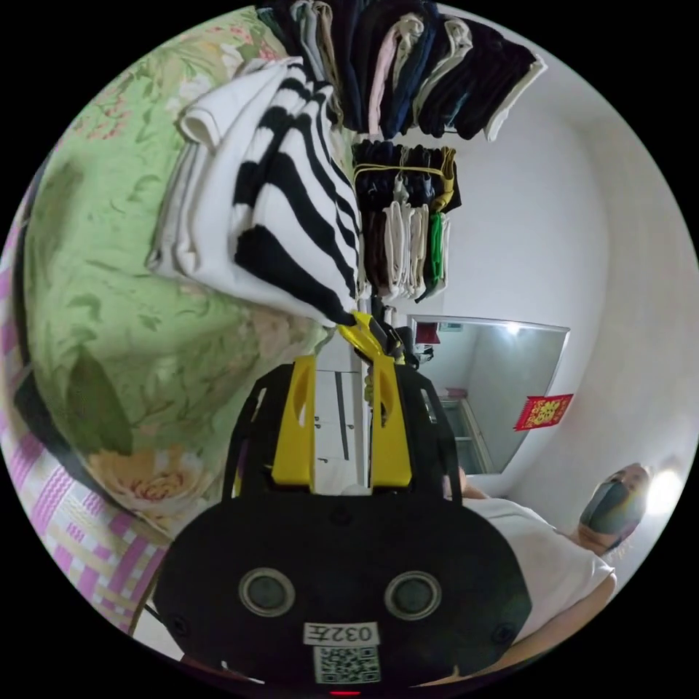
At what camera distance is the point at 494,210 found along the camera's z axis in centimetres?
102.2

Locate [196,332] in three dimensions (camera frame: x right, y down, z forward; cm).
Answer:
(-8.5, -1.4, 9.4)

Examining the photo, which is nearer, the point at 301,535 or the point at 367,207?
the point at 301,535

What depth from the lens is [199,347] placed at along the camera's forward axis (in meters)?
0.10

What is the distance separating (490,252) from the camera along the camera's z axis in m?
1.16

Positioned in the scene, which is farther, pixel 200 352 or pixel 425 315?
pixel 425 315

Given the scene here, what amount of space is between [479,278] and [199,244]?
1650 millimetres

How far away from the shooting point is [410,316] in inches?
59.49

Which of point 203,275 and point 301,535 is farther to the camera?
point 203,275

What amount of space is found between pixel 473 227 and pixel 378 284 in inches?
47.73

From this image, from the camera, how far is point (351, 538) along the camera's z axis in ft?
0.14

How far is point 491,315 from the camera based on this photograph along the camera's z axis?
131.9cm

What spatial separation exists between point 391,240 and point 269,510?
619 millimetres

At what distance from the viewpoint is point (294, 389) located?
9.2cm

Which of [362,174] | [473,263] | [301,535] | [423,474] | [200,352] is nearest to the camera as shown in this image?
[301,535]

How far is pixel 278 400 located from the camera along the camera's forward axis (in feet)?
0.28

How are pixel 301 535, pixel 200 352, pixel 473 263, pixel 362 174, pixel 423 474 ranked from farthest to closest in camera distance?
pixel 473 263, pixel 362 174, pixel 200 352, pixel 423 474, pixel 301 535

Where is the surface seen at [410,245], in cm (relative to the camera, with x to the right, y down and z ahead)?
(17.0, -32.1, 52.2)

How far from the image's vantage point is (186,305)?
8.4cm

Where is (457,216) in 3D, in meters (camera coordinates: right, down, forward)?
(0.766, -1.008, 1.148)

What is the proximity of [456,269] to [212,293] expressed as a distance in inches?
62.63

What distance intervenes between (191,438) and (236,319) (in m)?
0.08

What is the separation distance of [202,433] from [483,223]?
69.15 inches
